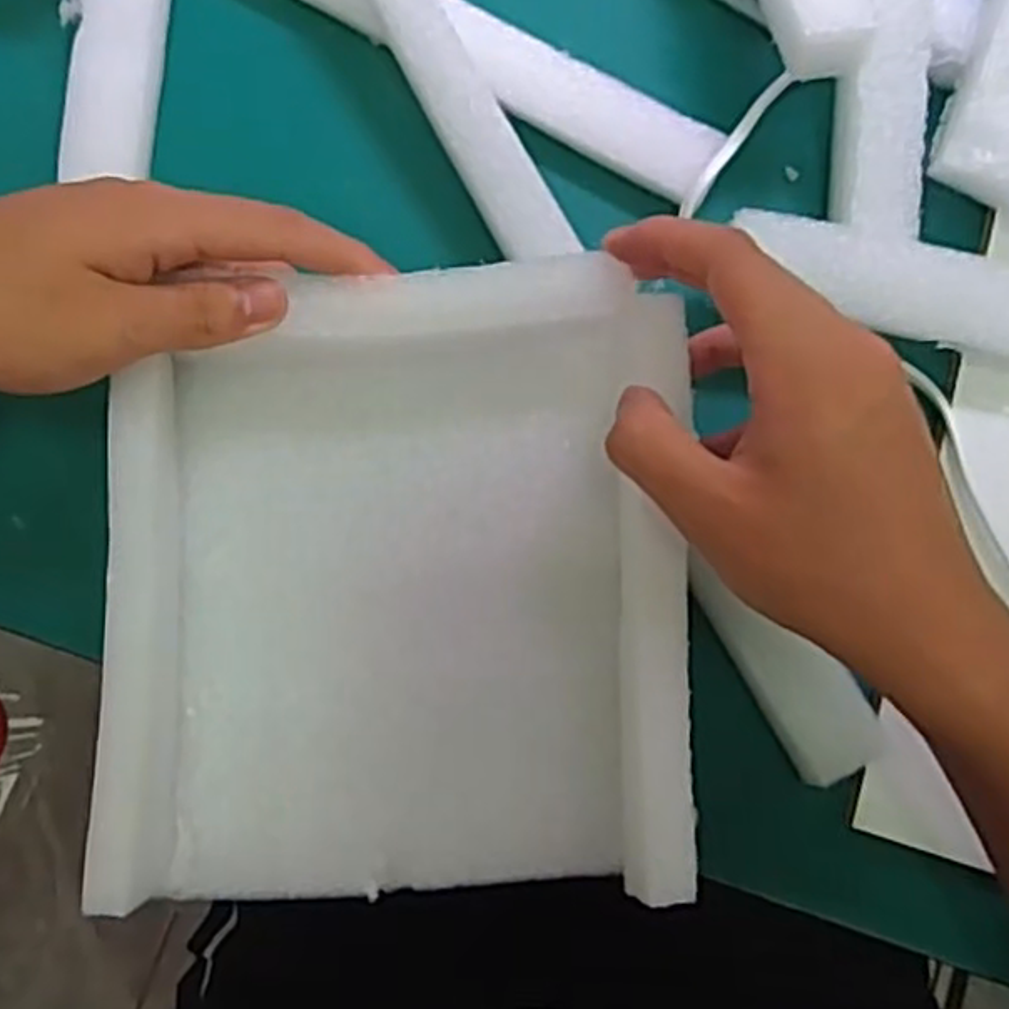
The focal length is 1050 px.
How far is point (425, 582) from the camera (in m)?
0.31
